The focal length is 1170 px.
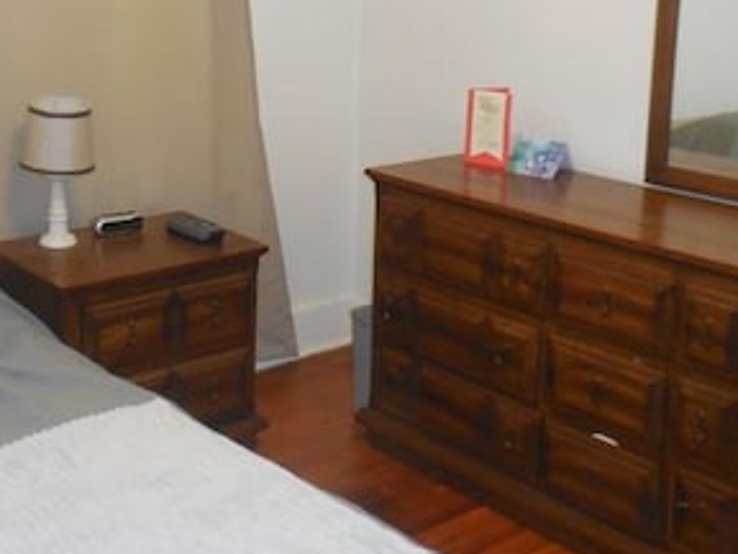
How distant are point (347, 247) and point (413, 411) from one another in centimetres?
100

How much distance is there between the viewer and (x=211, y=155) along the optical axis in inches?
140

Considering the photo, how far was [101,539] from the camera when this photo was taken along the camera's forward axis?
1800 mm

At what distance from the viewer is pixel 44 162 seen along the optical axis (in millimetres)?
2946

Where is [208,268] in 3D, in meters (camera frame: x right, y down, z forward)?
(-0.43, -0.03, 3.10)

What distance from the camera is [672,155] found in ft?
9.95

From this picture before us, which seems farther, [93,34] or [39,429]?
[93,34]

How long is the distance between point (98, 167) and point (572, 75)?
138 cm

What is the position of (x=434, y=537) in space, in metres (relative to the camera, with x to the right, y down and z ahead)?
(0.16, 0.64, 2.98)

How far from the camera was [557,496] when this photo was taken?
295 cm

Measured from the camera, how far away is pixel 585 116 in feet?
10.7

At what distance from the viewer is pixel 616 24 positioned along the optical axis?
10.3 ft

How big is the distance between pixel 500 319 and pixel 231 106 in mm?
1158

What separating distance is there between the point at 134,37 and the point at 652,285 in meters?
1.62

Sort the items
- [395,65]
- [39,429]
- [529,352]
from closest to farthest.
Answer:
[39,429]
[529,352]
[395,65]

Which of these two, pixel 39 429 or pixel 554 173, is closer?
pixel 39 429

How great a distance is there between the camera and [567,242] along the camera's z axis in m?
2.75

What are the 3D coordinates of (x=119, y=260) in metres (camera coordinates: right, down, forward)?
(-0.65, -0.04, 3.03)

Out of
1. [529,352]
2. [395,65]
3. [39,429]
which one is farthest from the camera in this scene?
[395,65]

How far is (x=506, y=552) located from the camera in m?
2.92

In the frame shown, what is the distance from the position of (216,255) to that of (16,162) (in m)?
0.62

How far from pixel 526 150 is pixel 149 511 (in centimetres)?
171
